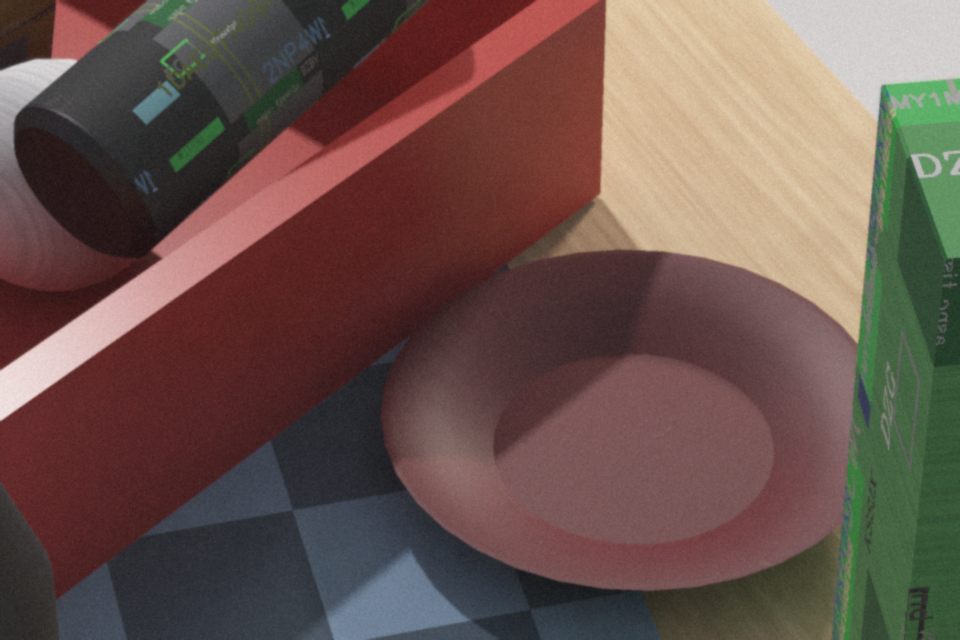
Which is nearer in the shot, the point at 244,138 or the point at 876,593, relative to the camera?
the point at 876,593

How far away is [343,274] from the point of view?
1097mm

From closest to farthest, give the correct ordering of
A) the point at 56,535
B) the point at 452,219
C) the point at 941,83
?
the point at 941,83 < the point at 56,535 < the point at 452,219

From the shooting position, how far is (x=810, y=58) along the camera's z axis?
124.6 cm

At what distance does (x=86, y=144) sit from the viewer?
1.053 metres

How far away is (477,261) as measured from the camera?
1151mm

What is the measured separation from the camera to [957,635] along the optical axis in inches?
37.22

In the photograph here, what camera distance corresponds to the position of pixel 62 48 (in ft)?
4.072

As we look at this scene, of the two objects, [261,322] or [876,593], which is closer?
[876,593]

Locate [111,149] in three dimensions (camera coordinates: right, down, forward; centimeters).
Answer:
(-10.0, -4.6, 105.2)

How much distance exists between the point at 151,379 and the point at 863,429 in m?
0.199

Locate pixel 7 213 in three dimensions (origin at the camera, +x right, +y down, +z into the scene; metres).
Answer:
(-0.135, -0.030, 1.108)

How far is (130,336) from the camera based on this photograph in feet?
3.376

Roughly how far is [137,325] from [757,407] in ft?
0.625

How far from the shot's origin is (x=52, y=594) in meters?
0.865

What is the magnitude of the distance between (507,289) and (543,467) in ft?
0.214

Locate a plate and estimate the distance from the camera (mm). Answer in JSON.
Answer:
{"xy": [626, 419], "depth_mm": 1107}

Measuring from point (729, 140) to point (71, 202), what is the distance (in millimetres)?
236
